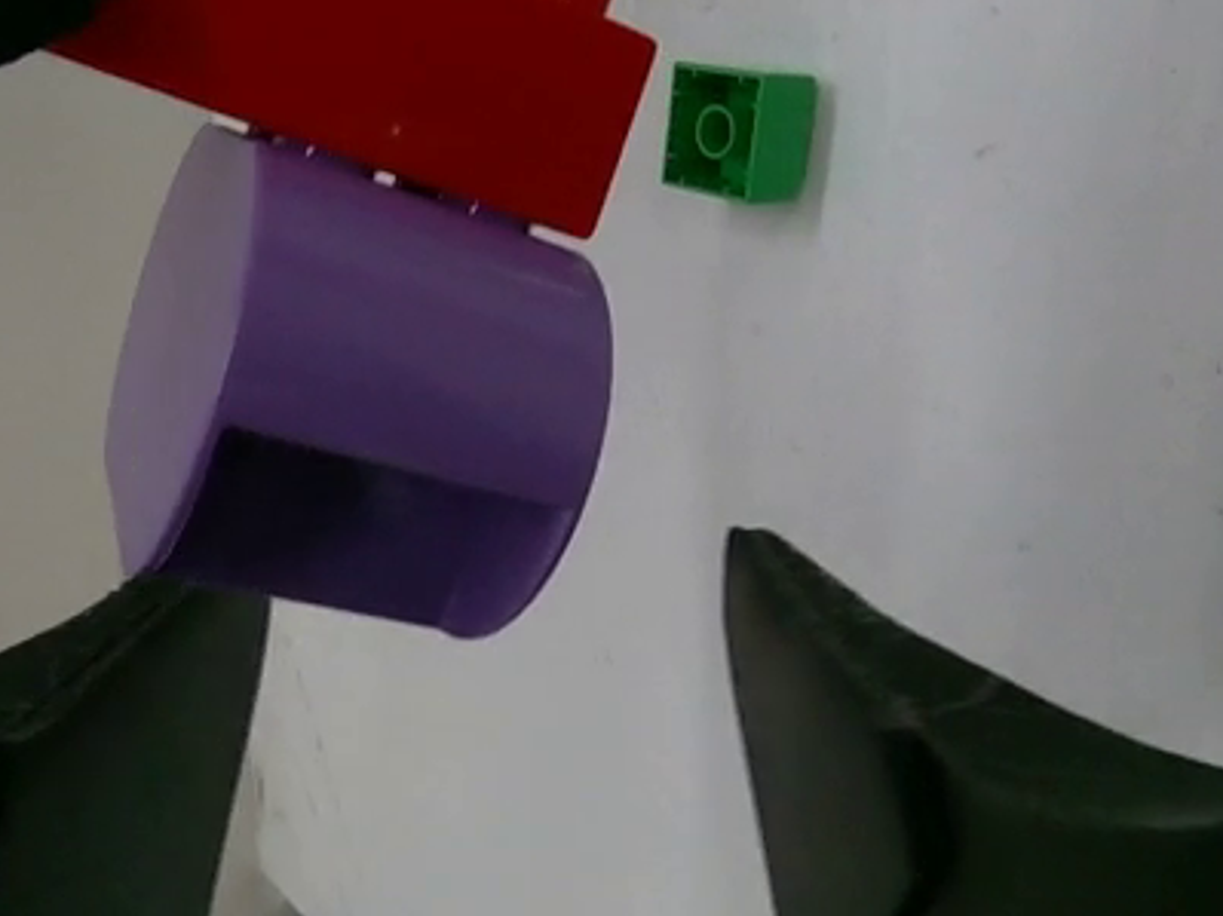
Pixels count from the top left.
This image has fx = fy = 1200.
(1) Which has fewer pixel columns between it and the image's right edge: the red brick at pixel column 344, row 13 or the green brick at pixel column 737, row 133?
Solution: the green brick
(2) Suppose we store range-from-camera for the red brick at pixel column 344, row 13 and the green brick at pixel column 737, row 133. Which gets the minimum of the two ranges, the green brick at pixel column 737, row 133 or the red brick at pixel column 344, row 13?
Solution: the red brick
(3) If the green brick at pixel column 737, row 133 is pushed straight away from the red brick at pixel column 344, row 13, which way does the green brick at pixel column 737, row 133 slide in the image, right or left?
Solution: right
(4) In a nearest-first ordering of the red brick at pixel column 344, row 13 and the green brick at pixel column 737, row 133 by distance from the camera, would placing the green brick at pixel column 737, row 133 first be wrong or correct?
Solution: wrong
